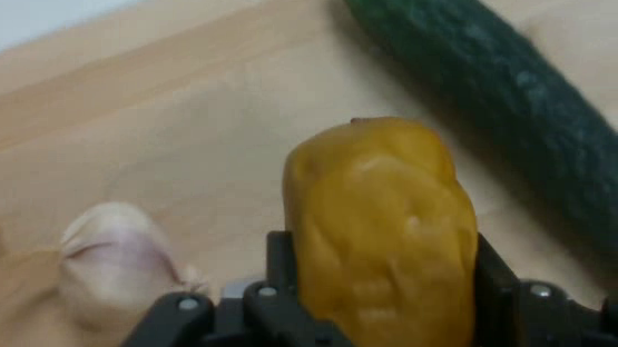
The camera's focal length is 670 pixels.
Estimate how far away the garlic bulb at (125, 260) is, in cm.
25.7
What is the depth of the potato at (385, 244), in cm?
15.0
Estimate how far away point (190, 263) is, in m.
0.290
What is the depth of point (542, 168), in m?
0.257
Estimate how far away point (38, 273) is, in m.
0.292
